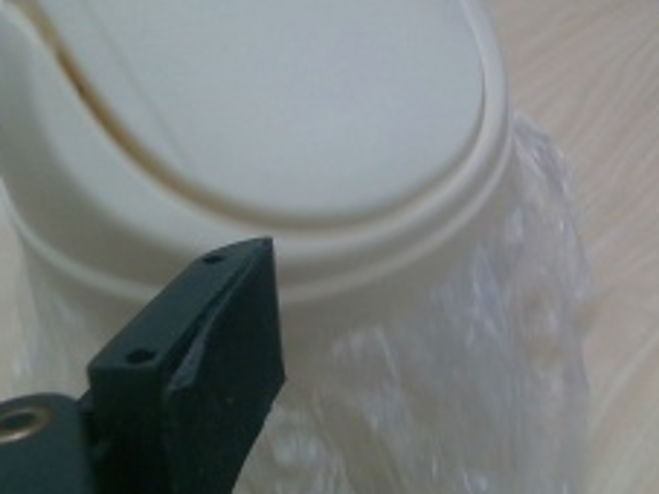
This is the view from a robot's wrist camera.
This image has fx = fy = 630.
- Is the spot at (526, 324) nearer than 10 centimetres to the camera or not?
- No.
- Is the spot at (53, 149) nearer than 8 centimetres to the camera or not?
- No.
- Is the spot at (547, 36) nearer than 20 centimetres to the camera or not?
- No.
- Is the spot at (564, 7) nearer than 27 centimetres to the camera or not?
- No.
